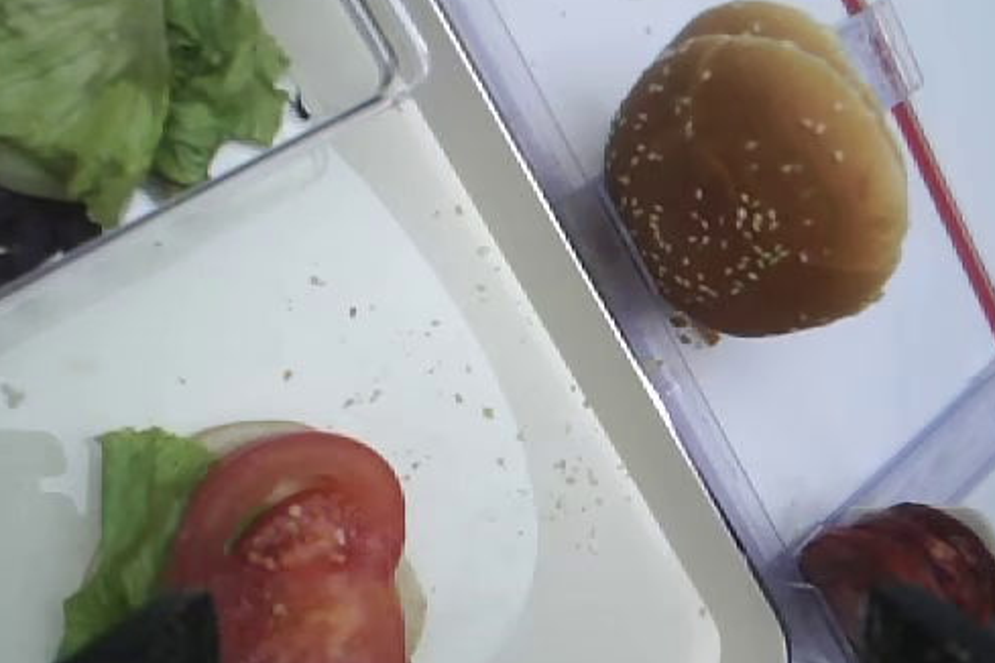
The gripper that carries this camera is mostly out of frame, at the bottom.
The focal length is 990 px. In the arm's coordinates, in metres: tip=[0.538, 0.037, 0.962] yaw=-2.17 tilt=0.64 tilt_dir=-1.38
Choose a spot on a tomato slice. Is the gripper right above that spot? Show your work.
Tomato slice: at (314, 641)
Spot straight below the gripper: (262, 572)
Offset right in the picture ≈ 0.012 m
Offset up in the picture ≈ -0.018 m
Picture right, in the arm's axes = (cos(yaw), sin(yaw)) = (cos(-2.17), sin(-2.17)) = (-0.564, -0.826)
Picture up, in the arm's axes = (-sin(yaw), cos(yaw)) = (0.826, -0.564)
Move = offset right * picture right + offset up * picture up = 0.012 * (-0.564, -0.826) + (-0.018) * (0.826, -0.564) = (-0.022, 0.000) m
New position = tip + move = (0.538, 0.037) + (-0.022, 0.000) = (0.516, 0.037) m
Distance to move = sqrt((-0.022)^2 + 0.000^2) = 0.022 m
Lined up (within 0.02 m)? 0.022 >= 0.02, so no
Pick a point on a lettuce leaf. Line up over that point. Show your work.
Lettuce leaf: at (155, 468)
Spot straight below the gripper: (262, 572)
Offset right in the picture ≈ -0.026 m
Offset up in the picture ≈ 0.025 m
Picture right, in the arm's axes = (cos(yaw), sin(yaw)) = (cos(-2.17), sin(-2.17)) = (-0.564, -0.826)
Picture up, in the arm's axes = (-sin(yaw), cos(yaw)) = (0.826, -0.564)
Move = offset right * picture right + offset up * picture up = -0.026 * (-0.564, -0.826) + 0.025 * (0.826, -0.564) = (0.035, 0.007) m
New position = tip + move = (0.538, 0.037) + (0.035, 0.007) = (0.573, 0.044) m
Distance to move = sqrt(0.035^2 + 0.007^2) = 0.036 m
Lined up before the move (within 0.02 m)? 0.036 >= 0.02, so no
